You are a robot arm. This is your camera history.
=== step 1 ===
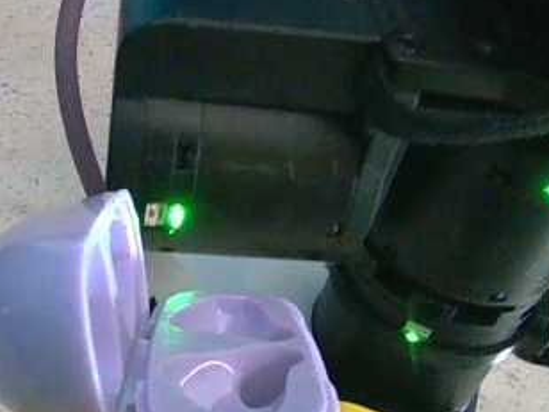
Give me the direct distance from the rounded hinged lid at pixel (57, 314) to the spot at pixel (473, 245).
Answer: about 127 millimetres
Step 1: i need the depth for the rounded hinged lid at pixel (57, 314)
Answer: about 60 millimetres
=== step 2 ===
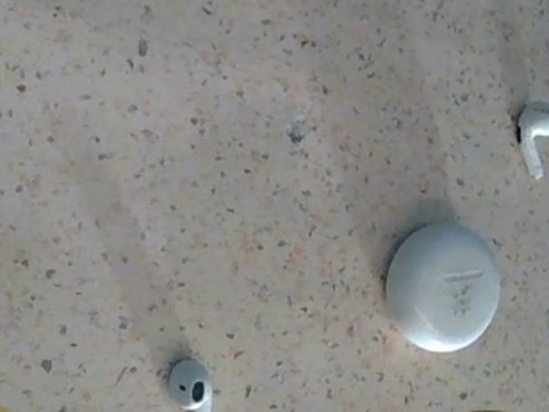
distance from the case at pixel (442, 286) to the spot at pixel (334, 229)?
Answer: about 46 millimetres
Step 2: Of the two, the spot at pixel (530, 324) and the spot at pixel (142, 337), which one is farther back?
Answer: the spot at pixel (530, 324)
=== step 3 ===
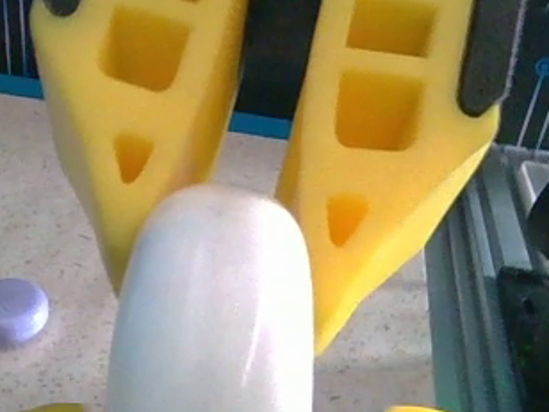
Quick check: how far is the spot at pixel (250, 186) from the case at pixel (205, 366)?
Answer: about 528 millimetres
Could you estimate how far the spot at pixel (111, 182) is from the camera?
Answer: about 84 millimetres
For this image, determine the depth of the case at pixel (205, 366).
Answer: about 61 millimetres
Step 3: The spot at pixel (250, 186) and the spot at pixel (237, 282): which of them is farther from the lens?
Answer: the spot at pixel (250, 186)
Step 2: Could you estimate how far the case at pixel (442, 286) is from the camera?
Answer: about 265 millimetres
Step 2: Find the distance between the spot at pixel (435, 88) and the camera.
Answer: about 285 millimetres
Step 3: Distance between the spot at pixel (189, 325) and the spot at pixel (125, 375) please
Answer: about 8 millimetres
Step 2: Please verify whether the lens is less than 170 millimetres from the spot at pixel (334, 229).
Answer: no
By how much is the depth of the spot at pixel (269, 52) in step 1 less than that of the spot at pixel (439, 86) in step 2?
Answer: 155 millimetres
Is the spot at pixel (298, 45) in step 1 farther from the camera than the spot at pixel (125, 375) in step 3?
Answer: yes
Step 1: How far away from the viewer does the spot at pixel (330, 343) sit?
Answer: about 215 millimetres
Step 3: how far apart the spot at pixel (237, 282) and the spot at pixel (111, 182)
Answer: about 26 millimetres
